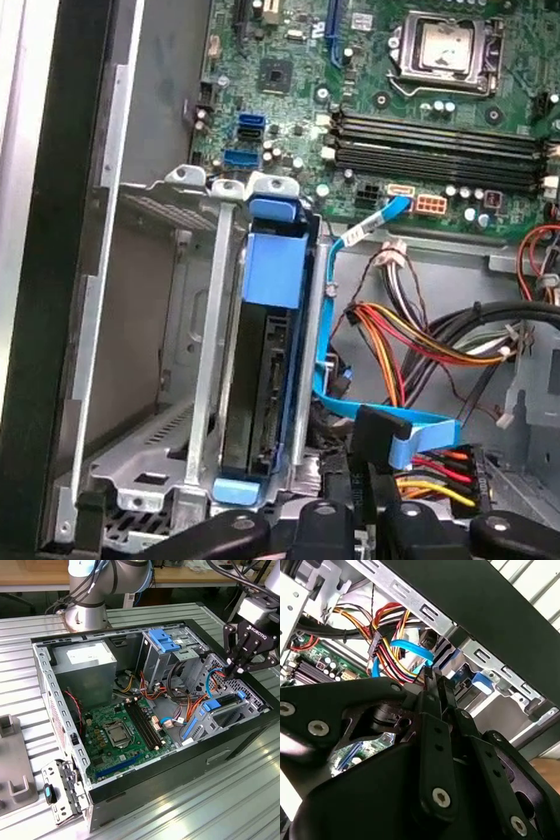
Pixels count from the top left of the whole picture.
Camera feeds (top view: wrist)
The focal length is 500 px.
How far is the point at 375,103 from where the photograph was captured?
331 mm

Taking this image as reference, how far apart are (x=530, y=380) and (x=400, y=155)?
0.163 meters

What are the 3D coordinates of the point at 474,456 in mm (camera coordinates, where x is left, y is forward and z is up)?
(-70, 171, -63)

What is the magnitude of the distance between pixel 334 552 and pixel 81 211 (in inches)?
5.55

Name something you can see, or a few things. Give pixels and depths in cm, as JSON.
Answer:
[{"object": "disk", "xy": [271, 355], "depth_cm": 19.4}]

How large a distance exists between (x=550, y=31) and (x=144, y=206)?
0.292m

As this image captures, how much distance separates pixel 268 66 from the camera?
33.8 centimetres

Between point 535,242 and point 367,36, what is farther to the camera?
point 367,36

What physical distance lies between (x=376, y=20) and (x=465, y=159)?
0.114 meters

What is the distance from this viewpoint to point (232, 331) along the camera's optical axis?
19.8 cm

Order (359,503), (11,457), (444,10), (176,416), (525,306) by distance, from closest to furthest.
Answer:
(359,503) → (11,457) → (525,306) → (176,416) → (444,10)

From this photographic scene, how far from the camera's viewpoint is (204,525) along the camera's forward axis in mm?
107

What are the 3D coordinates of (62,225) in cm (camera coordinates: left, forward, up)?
(7.6, 18.1, 1.9)

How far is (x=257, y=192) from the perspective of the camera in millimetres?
189

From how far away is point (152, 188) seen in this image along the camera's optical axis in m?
0.196

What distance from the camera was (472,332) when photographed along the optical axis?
1.030 feet

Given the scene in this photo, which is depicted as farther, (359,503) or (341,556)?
(359,503)

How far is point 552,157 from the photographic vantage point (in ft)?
0.998
